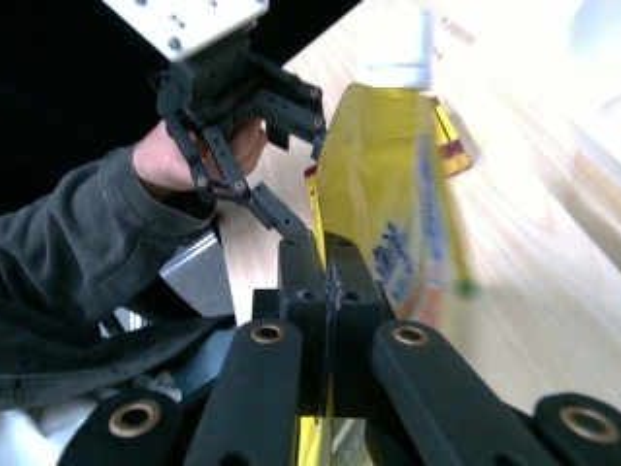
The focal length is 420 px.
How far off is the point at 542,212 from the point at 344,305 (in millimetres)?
237

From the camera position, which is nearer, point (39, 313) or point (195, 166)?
point (195, 166)

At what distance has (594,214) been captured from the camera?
258 mm

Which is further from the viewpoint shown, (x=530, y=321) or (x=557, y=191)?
(x=557, y=191)

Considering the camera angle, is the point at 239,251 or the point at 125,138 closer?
the point at 239,251

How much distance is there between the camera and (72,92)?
1041 mm

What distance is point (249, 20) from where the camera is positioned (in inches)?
9.60

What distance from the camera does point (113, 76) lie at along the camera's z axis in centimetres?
102.9

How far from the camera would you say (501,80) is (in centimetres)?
33.3

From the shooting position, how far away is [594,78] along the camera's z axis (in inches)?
9.55

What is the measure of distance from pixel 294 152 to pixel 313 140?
0.517 feet

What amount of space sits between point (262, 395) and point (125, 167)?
359 millimetres

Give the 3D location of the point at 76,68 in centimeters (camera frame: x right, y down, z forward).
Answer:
(-58.3, -41.0, 99.6)

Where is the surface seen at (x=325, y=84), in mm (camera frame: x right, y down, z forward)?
(14, -157, 447)

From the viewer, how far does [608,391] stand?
0.219m

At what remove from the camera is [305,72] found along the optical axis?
47.5 cm

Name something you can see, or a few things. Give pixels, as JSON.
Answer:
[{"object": "pouch", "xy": [385, 195]}]

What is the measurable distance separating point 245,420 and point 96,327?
0.501 m
